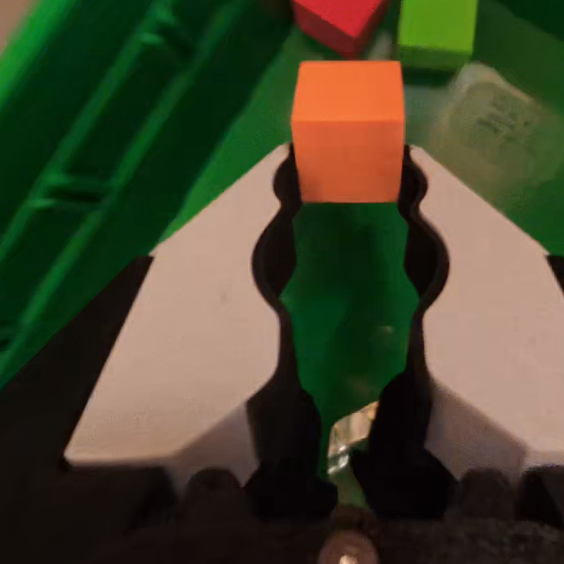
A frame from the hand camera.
Question: How far does the spot at pixel [177, 241] lie from the point of view of this shot? (Unit: centimetres) Round it. Spell it out.
Answer: ten centimetres

Question: Which of the spot at pixel [218, 483] and the spot at pixel [524, 131] is the camera farther from?
Answer: the spot at pixel [524, 131]

Question: the depth at the spot at pixel [426, 13]? (Unit: centimetres) Round it. Spell it out.
Answer: sixteen centimetres

Question: Using depth, how far is the spot at pixel [524, 131] from the spot at pixel [426, 13]? (Unit: centimetres) Round it. Spell it out.
Answer: six centimetres

Question: Looking at this photo, what's the depth of the spot at pixel [532, 296]? (Unit: centimetres) Round it. Spell it out.
Answer: eight centimetres

Question: How far from the camera would you say the spot at pixel [206, 142] is? (Unit: centimetres) Round it. Spell it out.
Answer: nineteen centimetres

Question: From the camera, how far is the spot at pixel [552, 439]? (Unit: centimetres) Round it. Spell it out.
Answer: six centimetres

Question: Estimate, in the real 3D scene, the distance from the spot at pixel [177, 241] to the spot at pixel [552, 439]. (Unit: centimetres) Round it. Spell it out.
Answer: seven centimetres

